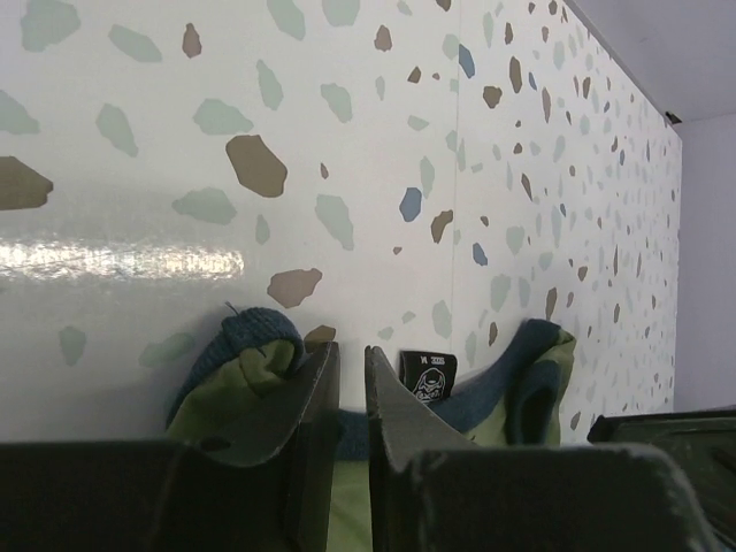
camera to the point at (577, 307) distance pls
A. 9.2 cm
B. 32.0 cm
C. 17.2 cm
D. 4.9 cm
B
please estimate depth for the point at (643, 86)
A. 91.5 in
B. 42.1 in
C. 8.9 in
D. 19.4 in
D
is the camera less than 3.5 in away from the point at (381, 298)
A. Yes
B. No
B
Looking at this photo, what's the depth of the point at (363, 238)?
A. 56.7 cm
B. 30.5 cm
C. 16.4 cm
C
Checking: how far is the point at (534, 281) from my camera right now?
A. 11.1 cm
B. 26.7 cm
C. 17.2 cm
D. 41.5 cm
B
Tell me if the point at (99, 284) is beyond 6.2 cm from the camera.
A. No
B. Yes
B
